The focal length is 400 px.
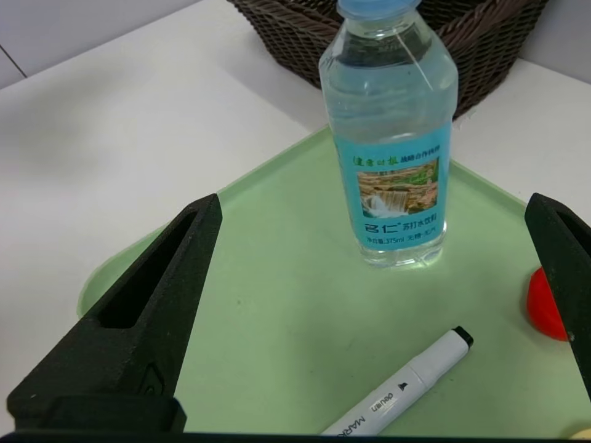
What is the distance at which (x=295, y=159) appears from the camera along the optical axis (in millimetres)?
349

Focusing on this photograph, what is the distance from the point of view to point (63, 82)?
54.9cm

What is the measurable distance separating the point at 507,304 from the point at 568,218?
0.480ft

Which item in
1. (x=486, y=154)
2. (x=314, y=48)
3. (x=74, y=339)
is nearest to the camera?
(x=74, y=339)

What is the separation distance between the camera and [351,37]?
15.8cm

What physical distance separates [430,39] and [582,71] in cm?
27.1

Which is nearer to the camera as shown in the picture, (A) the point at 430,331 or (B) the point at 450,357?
(B) the point at 450,357

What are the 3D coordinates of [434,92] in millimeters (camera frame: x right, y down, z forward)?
(56, -52, 157)

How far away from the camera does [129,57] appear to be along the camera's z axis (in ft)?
1.842

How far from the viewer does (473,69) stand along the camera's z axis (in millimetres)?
287

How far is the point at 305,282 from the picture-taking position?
0.869 ft

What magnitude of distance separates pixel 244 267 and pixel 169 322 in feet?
0.668

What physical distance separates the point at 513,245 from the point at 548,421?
10.7 centimetres

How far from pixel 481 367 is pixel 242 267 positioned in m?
0.165

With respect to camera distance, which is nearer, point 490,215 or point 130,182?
point 490,215

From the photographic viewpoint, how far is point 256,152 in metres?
0.371

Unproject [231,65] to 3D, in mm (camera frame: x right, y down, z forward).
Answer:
(-75, -187, 490)

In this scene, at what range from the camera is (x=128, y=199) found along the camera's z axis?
366 mm

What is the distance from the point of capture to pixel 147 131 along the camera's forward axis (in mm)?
433

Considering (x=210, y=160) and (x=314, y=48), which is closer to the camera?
(x=314, y=48)

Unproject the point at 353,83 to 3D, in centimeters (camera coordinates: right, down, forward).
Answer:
(2.4, -5.7, 16.4)

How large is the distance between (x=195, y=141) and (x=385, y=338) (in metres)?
0.272

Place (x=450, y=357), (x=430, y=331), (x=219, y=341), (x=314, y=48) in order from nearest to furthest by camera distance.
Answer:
(x=450, y=357)
(x=430, y=331)
(x=219, y=341)
(x=314, y=48)
